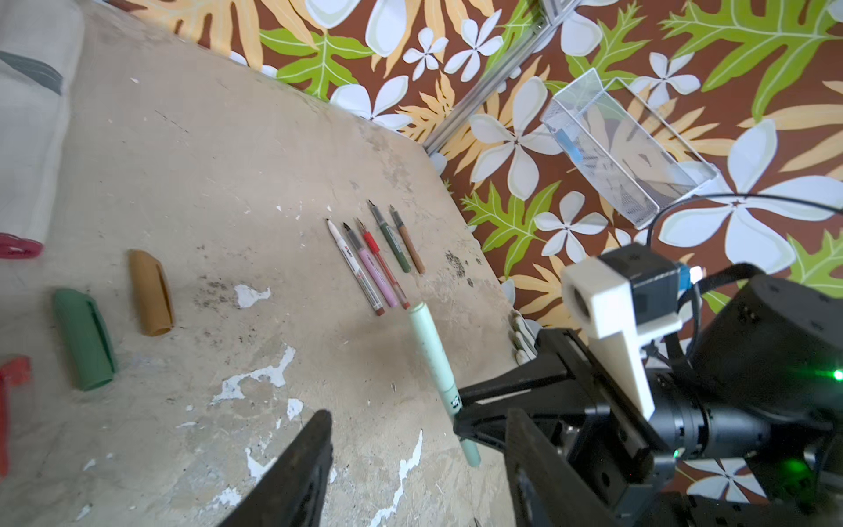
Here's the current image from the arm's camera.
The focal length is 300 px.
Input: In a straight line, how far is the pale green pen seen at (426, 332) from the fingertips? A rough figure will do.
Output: 6 centimetres
